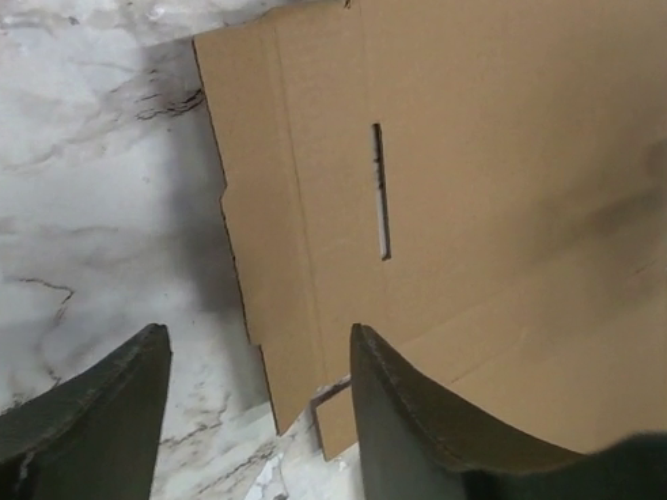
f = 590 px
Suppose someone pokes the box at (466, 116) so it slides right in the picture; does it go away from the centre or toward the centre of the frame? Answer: Away from the centre
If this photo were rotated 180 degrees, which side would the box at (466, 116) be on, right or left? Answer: Left
